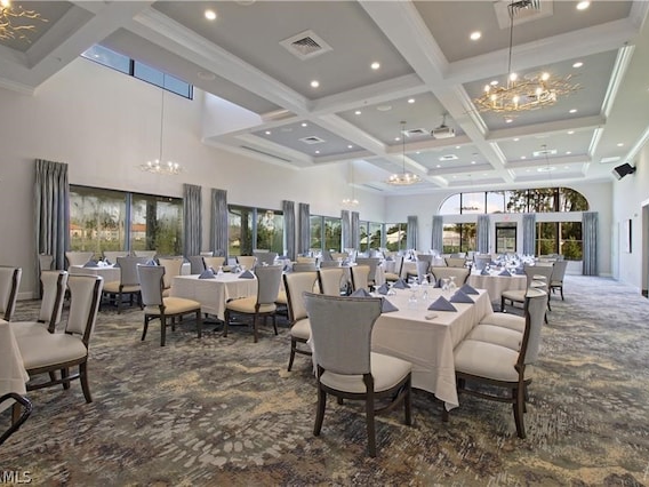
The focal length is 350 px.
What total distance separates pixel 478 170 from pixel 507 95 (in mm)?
9408

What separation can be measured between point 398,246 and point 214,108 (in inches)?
523

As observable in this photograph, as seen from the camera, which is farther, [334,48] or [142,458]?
[334,48]

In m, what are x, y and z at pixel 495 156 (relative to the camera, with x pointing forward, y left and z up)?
(11.19, -5.32, 2.73)

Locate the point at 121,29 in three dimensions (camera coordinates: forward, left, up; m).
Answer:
(5.09, 2.96, 3.13)

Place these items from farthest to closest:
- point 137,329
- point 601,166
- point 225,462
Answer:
point 601,166 → point 137,329 → point 225,462

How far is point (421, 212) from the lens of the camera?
19.2 m

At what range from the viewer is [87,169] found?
313 inches

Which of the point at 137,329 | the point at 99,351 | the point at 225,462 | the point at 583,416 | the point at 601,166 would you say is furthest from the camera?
the point at 601,166

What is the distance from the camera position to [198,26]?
499cm

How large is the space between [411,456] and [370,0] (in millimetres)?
4581

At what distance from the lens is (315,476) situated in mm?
1962

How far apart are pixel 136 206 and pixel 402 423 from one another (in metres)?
8.78

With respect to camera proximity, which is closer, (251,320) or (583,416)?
(583,416)

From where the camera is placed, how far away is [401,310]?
296cm

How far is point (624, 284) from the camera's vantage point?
11660 millimetres

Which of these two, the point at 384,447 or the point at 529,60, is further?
the point at 529,60

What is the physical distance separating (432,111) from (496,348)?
660 centimetres

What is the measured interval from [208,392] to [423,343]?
1.83m

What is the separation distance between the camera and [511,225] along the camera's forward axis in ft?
55.9

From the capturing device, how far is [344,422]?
8.29 ft

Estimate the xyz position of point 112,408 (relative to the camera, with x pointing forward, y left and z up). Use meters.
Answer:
(2.67, 1.63, -1.26)

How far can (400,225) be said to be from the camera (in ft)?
65.9
